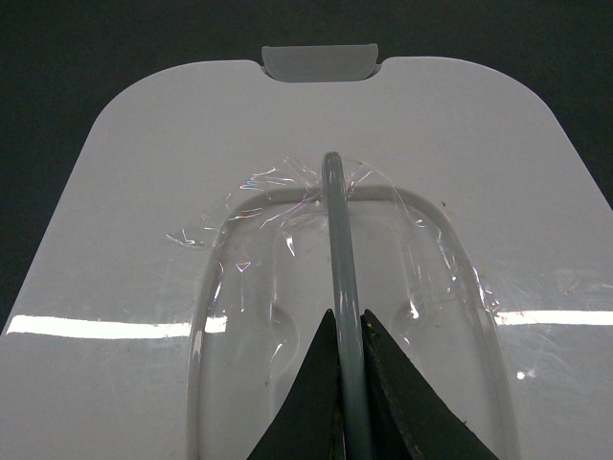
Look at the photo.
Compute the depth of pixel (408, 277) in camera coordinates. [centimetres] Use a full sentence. Pixel (408, 277) appears at a camera distance of 13.3 centimetres.
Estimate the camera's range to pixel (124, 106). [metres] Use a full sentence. The range from the camera to pixel (124, 106) is 0.185 metres.
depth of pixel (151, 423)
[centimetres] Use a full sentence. The z-distance from the camera to pixel (151, 423) is 10.6 centimetres.
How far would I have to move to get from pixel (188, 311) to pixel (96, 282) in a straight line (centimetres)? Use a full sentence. The distance from pixel (188, 311) to pixel (96, 282) is 3.5 centimetres.
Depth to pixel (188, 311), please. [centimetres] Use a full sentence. In this image, the depth of pixel (188, 311) is roughly 12.5 centimetres.
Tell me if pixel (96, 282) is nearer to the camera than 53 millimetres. No.
